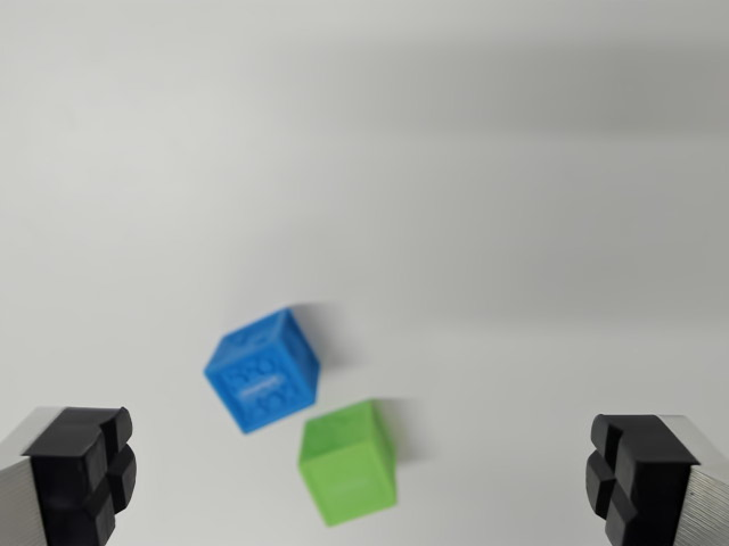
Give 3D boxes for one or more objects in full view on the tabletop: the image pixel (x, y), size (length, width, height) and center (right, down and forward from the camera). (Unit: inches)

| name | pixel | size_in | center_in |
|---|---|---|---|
| blue cube | [265, 371] | [2.3, 2.2, 2.0] | [-2.6, 2.5, 15.5] |
| green cube | [347, 455] | [2.3, 2.2, 2.1] | [-0.4, 5.2, 16.4] |

